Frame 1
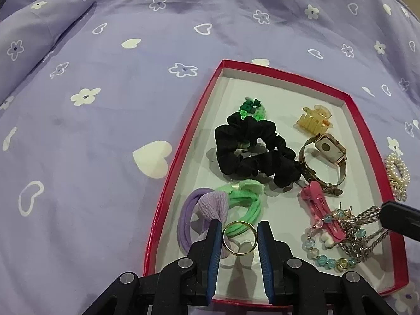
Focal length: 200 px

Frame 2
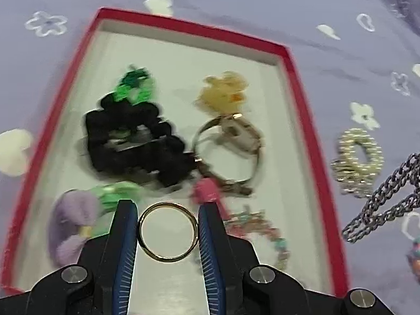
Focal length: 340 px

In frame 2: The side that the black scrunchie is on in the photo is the left.
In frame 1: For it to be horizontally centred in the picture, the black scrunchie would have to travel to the left.
